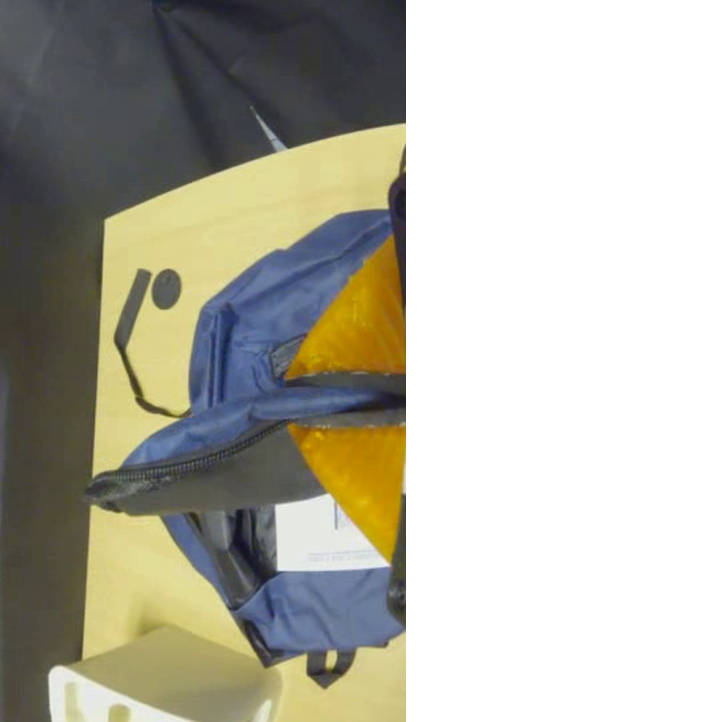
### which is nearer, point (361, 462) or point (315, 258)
point (361, 462)

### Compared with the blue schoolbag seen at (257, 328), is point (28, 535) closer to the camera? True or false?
false

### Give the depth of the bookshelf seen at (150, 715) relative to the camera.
32.1 centimetres

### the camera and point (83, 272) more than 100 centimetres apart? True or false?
false

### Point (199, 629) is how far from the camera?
50.7 centimetres

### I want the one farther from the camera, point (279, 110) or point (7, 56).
point (279, 110)

